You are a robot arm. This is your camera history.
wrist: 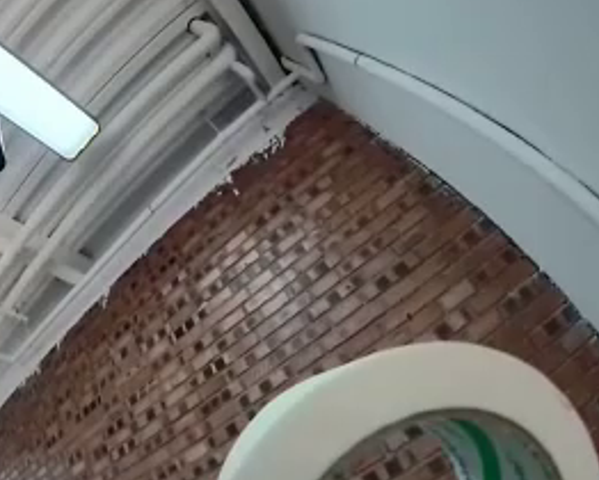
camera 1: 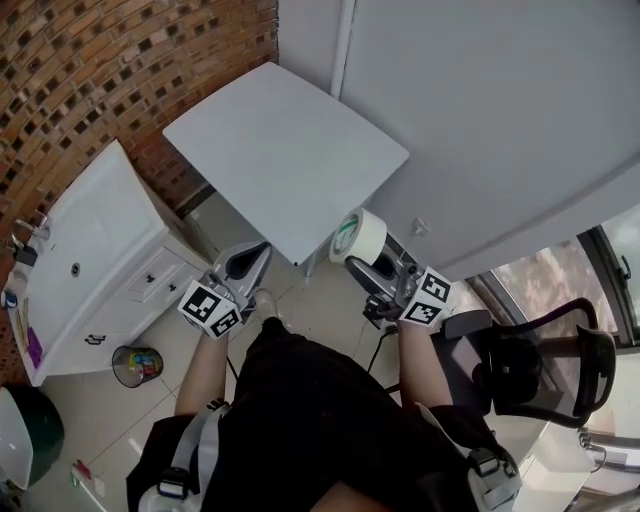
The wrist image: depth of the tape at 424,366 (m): 0.08
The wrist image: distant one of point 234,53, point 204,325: point 234,53
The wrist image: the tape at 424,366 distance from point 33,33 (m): 1.85
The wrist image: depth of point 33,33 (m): 1.18
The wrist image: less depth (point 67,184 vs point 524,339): point 524,339
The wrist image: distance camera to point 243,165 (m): 1.64
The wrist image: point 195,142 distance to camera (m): 1.95
